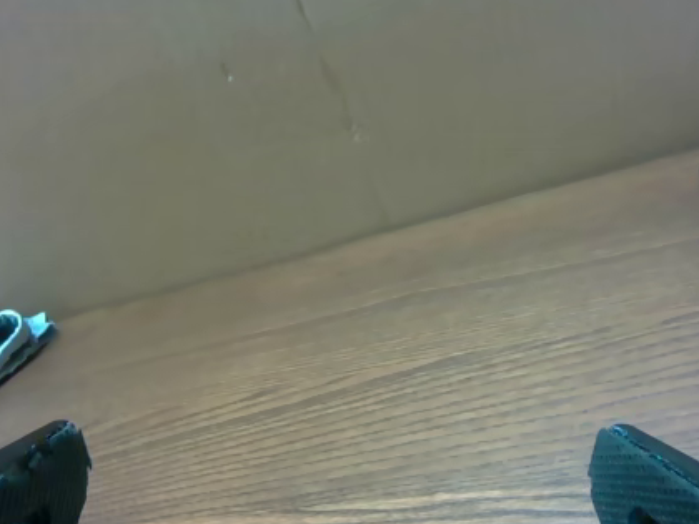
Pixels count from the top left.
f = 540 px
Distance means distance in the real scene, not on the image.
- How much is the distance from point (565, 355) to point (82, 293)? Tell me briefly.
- About 26.4 inches, straight-line.
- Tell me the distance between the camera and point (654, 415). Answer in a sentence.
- I'd estimate 11.9 inches.
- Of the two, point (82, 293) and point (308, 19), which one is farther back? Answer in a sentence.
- Point (82, 293), it's more distant.
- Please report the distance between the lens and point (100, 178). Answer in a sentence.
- I'd say 25.9 inches.
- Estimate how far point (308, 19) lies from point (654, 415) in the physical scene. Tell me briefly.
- Estimated: 17.7 inches.
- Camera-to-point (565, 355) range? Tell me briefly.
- 14.5 inches.
